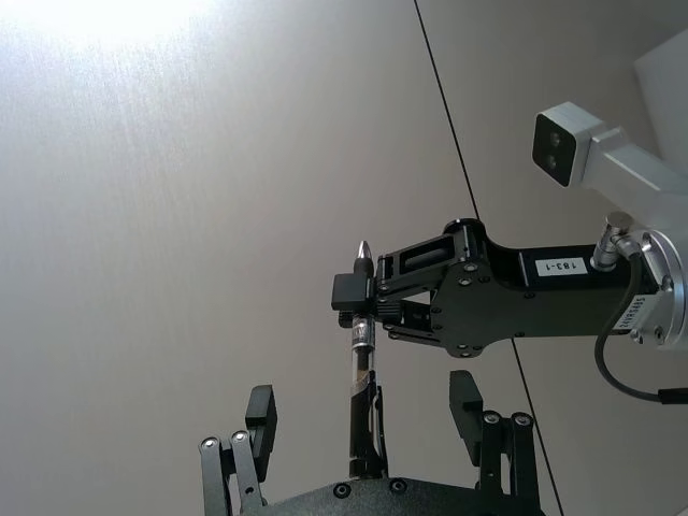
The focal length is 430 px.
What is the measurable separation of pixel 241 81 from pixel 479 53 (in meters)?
0.368

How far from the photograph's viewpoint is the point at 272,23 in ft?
1.749

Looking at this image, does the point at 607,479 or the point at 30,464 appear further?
the point at 607,479

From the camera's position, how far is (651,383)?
625 mm

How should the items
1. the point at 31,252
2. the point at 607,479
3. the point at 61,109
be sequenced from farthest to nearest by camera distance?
the point at 607,479
the point at 61,109
the point at 31,252

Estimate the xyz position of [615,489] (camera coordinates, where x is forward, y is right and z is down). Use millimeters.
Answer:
(565, 363, 321)

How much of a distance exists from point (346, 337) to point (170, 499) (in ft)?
0.759

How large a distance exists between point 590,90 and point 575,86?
0.110 ft

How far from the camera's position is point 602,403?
1.921ft

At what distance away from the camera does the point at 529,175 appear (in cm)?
62.3

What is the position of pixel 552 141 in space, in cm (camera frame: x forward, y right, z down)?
(28.0, 13.7, -7.3)

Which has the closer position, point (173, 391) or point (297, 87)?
point (173, 391)

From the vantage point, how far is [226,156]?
0.478 m

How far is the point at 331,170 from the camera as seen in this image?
20.42 inches

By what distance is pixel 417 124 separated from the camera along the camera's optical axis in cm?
57.6

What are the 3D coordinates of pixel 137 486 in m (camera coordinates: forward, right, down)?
(0.387, -0.193, 0.217)

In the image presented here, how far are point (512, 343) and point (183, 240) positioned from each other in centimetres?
42.7

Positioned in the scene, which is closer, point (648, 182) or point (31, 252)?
point (648, 182)

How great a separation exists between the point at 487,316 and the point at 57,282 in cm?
39.1

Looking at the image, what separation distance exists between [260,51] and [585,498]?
706mm

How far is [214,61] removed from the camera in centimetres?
49.7

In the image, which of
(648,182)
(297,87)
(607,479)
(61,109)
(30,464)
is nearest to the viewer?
(648,182)

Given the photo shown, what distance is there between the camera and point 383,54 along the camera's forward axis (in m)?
0.581
